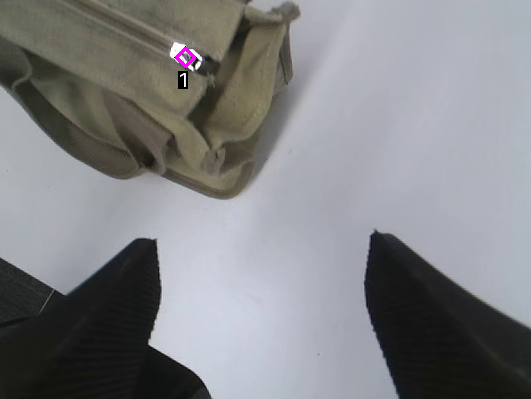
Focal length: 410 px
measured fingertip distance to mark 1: 15.5 centimeters.
